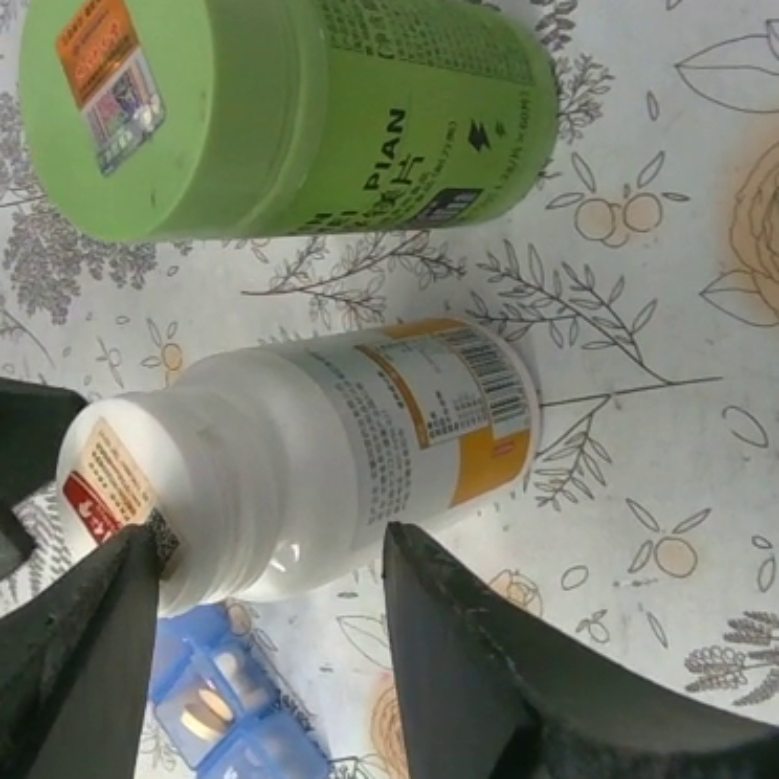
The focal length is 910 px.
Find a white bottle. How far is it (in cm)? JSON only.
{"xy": [319, 440], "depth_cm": 16.2}
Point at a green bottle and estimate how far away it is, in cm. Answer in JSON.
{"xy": [269, 95], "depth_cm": 13.4}
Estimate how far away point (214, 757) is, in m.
0.29
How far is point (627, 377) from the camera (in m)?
0.20
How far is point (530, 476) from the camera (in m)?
0.22
